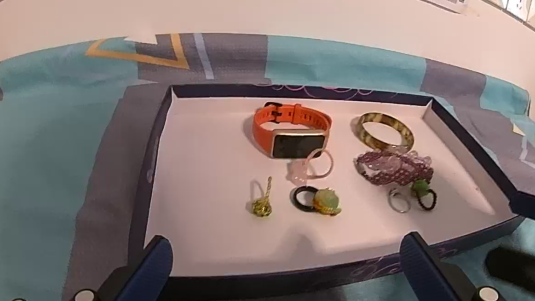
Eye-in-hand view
The true width of the orange smartwatch at pixel [279, 143] is 0.060 m.
The orange smartwatch at pixel [279, 143] is at a depth of 0.216 m.
